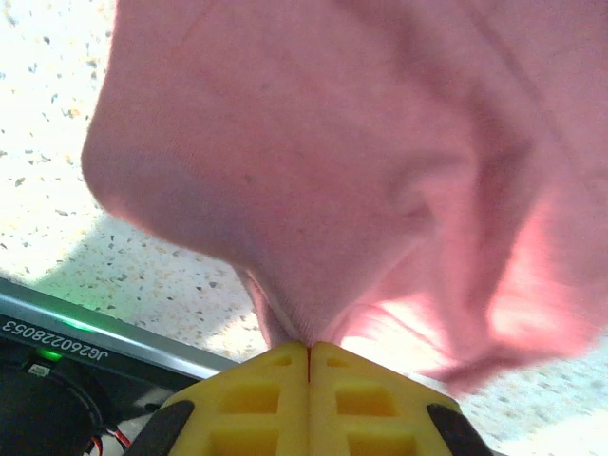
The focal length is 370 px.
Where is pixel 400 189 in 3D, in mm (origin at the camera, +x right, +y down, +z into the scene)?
(36, -14, 139)

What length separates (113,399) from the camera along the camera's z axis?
0.178m

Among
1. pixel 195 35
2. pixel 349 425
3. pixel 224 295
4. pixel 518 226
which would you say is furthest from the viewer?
pixel 224 295

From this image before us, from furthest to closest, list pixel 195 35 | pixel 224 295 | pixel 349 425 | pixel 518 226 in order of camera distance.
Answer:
pixel 224 295 > pixel 518 226 > pixel 195 35 > pixel 349 425

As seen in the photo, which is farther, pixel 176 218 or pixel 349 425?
pixel 176 218

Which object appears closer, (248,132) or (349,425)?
(349,425)

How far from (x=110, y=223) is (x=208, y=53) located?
0.077 metres

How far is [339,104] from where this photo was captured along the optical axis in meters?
0.131

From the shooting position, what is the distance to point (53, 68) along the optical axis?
12.5cm

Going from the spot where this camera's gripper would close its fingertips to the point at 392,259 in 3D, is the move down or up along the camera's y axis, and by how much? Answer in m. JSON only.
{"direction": "up", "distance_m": 0.022}

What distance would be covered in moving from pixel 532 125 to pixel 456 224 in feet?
0.145

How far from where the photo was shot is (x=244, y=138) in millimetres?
132

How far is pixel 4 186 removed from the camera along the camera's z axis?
14.1 cm

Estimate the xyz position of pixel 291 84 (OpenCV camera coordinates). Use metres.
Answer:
(-0.004, -0.049, 0.127)

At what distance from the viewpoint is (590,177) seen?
0.138 metres

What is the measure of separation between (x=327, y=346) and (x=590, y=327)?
13.4 cm

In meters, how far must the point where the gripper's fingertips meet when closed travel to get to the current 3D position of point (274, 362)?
0.017

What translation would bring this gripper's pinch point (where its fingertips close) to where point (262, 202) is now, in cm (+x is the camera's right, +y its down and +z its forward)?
(-1.7, -4.3, 4.4)

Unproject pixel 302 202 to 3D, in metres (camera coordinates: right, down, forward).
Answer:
(-0.001, -0.009, 0.139)

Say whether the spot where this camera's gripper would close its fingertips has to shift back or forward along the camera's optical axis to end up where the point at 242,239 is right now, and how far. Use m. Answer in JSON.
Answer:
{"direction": "forward", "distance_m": 0.044}

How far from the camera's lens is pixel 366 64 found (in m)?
0.126

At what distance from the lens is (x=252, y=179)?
5.33 inches

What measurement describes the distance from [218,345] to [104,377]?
0.056 meters

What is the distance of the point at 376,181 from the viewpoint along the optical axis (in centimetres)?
13.9

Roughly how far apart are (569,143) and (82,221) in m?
0.189

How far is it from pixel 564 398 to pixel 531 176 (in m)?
0.132

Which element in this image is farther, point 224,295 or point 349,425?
point 224,295
